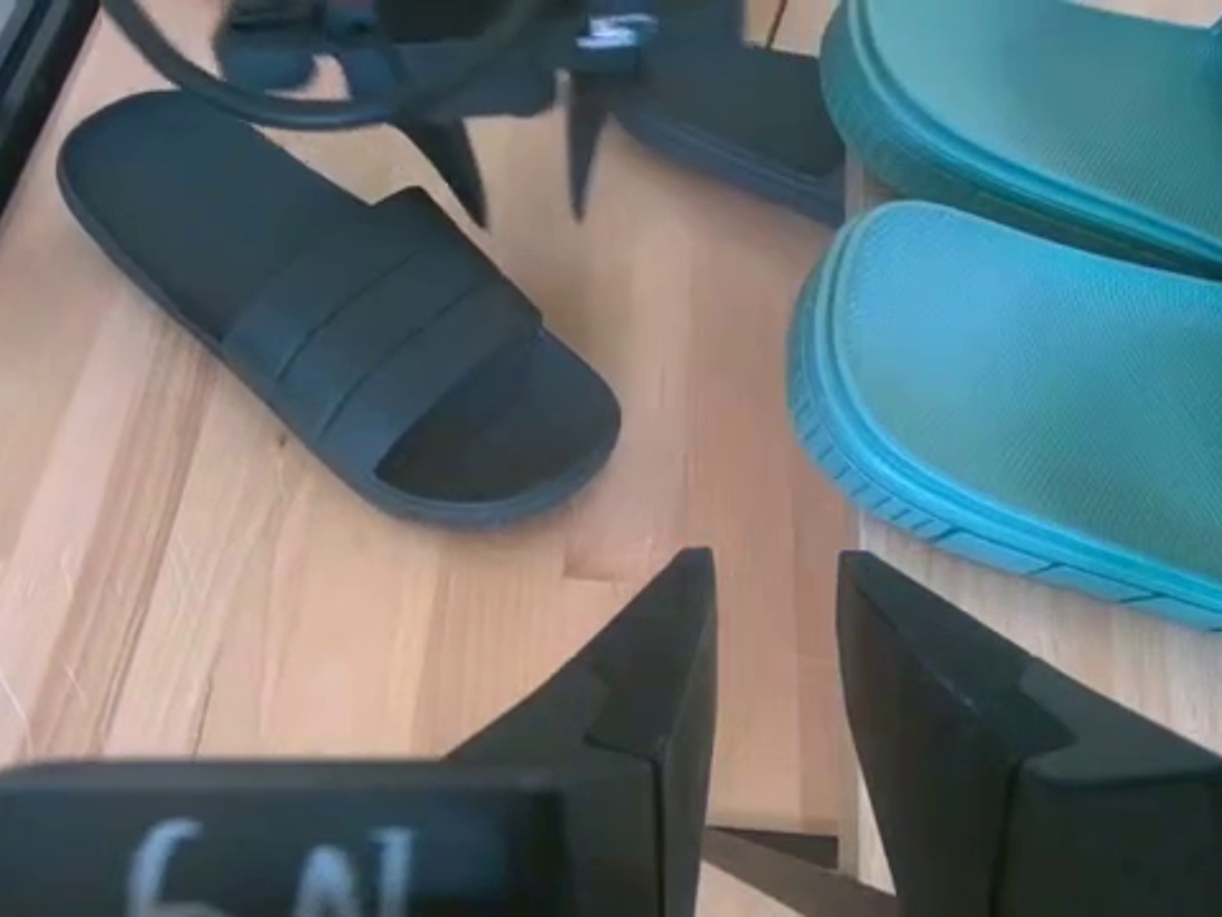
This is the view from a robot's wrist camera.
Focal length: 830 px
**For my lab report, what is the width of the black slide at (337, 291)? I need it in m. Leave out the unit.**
0.095

